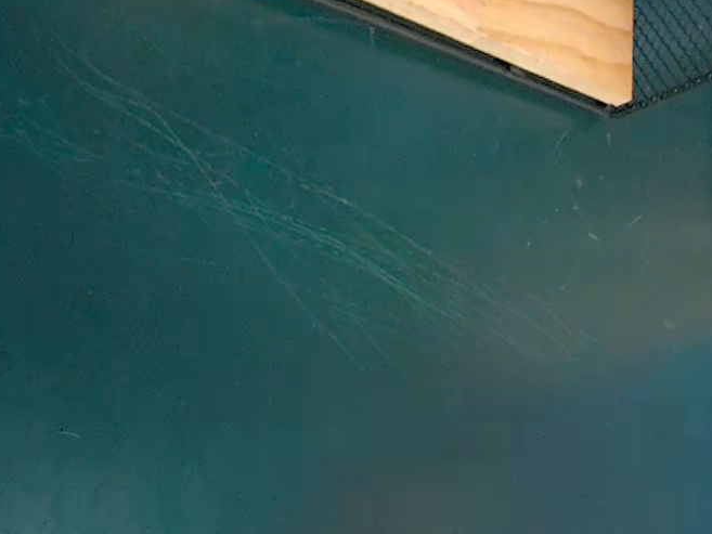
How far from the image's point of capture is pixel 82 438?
0.183m

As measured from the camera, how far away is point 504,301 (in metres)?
0.306

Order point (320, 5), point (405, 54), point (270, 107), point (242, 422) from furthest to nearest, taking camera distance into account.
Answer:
point (405, 54) → point (320, 5) → point (270, 107) → point (242, 422)

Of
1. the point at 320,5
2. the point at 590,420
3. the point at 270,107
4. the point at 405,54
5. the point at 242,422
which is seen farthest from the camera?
the point at 590,420

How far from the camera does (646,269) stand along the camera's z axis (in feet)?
1.238

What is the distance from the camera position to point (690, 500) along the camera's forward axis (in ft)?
1.276

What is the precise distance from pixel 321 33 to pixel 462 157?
0.072 metres

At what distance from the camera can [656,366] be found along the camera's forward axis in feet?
1.235

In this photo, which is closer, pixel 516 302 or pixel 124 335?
pixel 124 335

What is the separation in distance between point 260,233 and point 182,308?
3.6cm

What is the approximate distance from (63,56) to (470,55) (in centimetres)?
15.9

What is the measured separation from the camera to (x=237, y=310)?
222 mm

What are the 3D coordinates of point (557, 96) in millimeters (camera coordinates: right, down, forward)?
(78, -60, 339)

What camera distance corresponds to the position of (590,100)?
35.1 cm

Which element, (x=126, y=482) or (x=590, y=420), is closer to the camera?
(x=126, y=482)

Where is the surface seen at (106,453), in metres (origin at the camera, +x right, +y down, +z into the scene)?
(-0.068, 0.047, 0.187)

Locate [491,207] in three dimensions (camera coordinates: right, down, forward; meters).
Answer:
(0.049, -0.018, 0.307)

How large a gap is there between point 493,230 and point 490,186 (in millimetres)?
15

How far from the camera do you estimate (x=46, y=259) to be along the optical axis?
7.25 inches

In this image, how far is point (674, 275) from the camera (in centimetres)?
39.4

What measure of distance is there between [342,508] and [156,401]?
3.06 inches

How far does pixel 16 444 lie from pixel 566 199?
24.9cm

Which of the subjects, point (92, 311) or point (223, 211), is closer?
point (92, 311)
